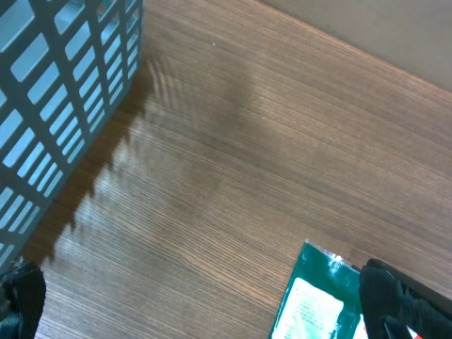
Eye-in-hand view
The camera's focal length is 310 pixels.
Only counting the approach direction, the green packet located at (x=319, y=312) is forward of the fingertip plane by 13.8 cm.
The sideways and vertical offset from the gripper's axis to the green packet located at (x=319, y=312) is 11.4 cm right and 18.7 cm down.
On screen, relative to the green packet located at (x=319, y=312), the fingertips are higher.
